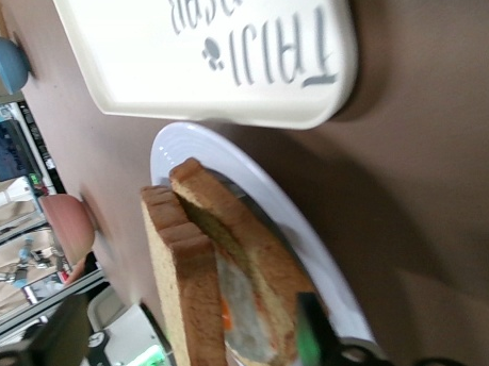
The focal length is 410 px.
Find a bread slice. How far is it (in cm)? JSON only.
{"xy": [246, 245], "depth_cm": 20.8}
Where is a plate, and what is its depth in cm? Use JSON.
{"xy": [180, 140], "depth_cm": 24.7}
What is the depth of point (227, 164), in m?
0.210
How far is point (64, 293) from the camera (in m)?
1.449
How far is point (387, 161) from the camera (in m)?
0.164
